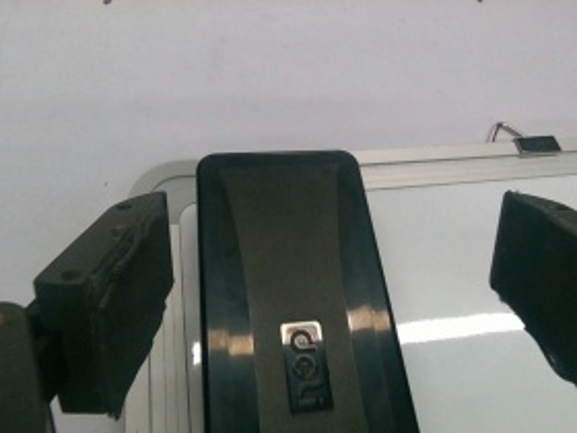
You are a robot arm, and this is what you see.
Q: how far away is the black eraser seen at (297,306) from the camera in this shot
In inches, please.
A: about 4.5 inches
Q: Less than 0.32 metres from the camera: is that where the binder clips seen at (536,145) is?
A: yes
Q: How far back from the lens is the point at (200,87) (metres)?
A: about 0.197 metres
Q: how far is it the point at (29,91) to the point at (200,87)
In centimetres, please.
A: about 7.1 centimetres
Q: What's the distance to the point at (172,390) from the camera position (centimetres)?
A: about 12.8 centimetres
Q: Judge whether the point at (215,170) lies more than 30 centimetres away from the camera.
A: no
